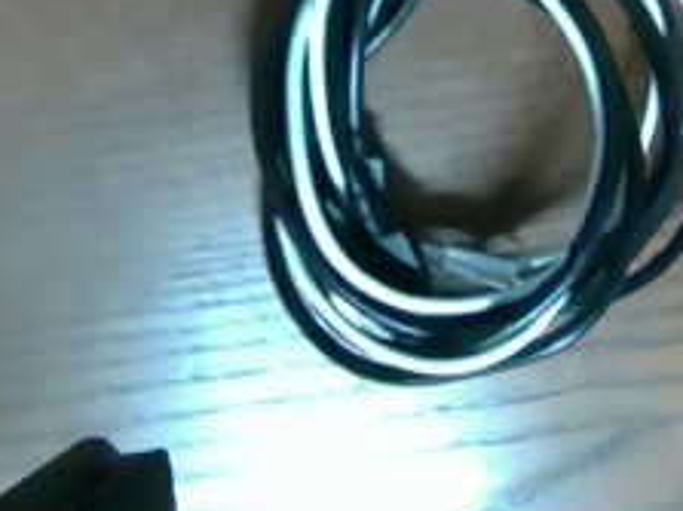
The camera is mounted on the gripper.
Estimate how far from the lens the surface at (x=418, y=365) is.

209 mm.

Estimate the distance between the camera and the surface at (x=185, y=59).

219 mm.

Is the surface at (x=280, y=298) in front of the surface at (x=607, y=185), as seen from the camera? Answer yes or no.

No.

Please determine whether the surface at (x=255, y=126) is closer to the camera than the surface at (x=460, y=481). Answer yes or no.

Yes.

Please tell me the depth of the surface at (x=111, y=432) as seen from the camera.

243 mm.

Using depth, how far is the surface at (x=185, y=59) from the surface at (x=607, y=185)?

95 mm.

What is the distance between the surface at (x=280, y=298) and the surface at (x=460, y=481), measured point to point?

68 mm.

